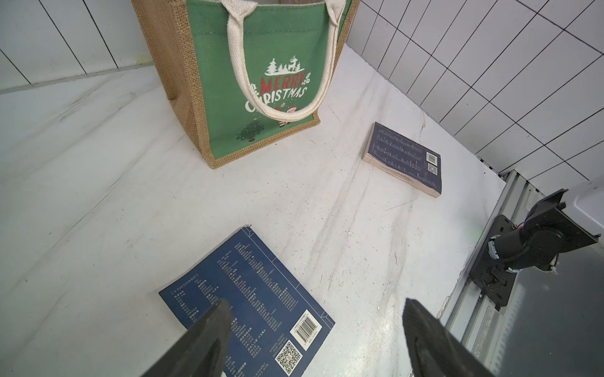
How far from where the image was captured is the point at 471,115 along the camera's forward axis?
61.5 cm

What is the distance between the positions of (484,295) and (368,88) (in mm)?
528

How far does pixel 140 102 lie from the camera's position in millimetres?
385

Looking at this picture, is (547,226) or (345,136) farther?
(345,136)

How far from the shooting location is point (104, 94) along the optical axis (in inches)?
14.73

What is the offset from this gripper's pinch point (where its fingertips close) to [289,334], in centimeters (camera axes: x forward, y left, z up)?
(17.2, 2.9, -12.1)

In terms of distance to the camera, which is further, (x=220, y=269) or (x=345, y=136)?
(x=345, y=136)

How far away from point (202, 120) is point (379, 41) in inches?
26.71

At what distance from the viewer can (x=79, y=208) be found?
0.281 meters

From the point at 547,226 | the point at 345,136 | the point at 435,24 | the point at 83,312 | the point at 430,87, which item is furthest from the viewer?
the point at 430,87

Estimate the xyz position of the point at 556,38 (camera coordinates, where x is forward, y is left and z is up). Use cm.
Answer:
(44.6, -51.4, 30.0)

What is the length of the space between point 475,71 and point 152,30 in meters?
0.713

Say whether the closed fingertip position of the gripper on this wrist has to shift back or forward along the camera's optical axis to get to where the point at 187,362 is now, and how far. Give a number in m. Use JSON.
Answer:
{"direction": "back", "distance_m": 0.030}

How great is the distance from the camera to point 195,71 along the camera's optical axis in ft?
0.747

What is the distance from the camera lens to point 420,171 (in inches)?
18.63

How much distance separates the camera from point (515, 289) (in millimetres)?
404

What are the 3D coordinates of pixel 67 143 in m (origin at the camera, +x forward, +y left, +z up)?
(0.317, 0.367, 0.064)

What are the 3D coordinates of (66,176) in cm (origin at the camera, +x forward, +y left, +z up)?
(29.5, 34.3, 1.7)

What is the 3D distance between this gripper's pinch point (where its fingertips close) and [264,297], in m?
0.210

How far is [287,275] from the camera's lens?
0.300 m

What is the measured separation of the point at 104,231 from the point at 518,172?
90.8 centimetres

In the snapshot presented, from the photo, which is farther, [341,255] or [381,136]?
[381,136]

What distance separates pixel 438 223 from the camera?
43.4 centimetres

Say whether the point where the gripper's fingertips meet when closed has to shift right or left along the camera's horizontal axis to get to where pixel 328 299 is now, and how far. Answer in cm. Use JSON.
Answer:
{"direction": "right", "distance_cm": 2.3}

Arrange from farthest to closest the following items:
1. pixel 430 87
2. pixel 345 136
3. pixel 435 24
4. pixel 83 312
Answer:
pixel 430 87, pixel 435 24, pixel 345 136, pixel 83 312

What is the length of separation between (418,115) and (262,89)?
490 mm

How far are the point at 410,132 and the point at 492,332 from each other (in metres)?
0.421
